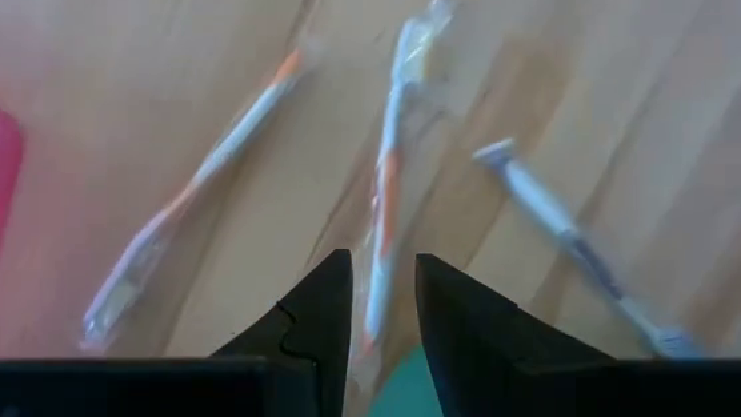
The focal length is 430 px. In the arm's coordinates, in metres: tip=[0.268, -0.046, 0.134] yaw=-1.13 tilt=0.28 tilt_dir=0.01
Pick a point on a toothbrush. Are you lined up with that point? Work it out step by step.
Toothbrush: pixel (120, 291)
Spot straight below the gripper: (337, 207)
Gap right in the image ≈ -0.121 m
Gap up in the image ≈ -0.045 m
Image right, in the arm's axes = (cos(yaw), sin(yaw)) = (cos(-1.13), sin(-1.13)) = (0.427, -0.904)
Image up, in the arm's axes = (-sin(yaw), cos(yaw)) = (0.904, 0.427)
Move = gap right × image right + gap up × image up = -0.121 × (0.427, -0.904) + (-0.045) × (0.904, 0.427) = (-0.092, 0.090) m
Target = tip + move = (0.268, -0.046) + (-0.092, 0.090) = (0.176, 0.044) m
Distance to move = √((-0.092)² + 0.090²) = 0.129 m
Lined up (within 0.02 m)? 0.129 ≥ 0.02, so no
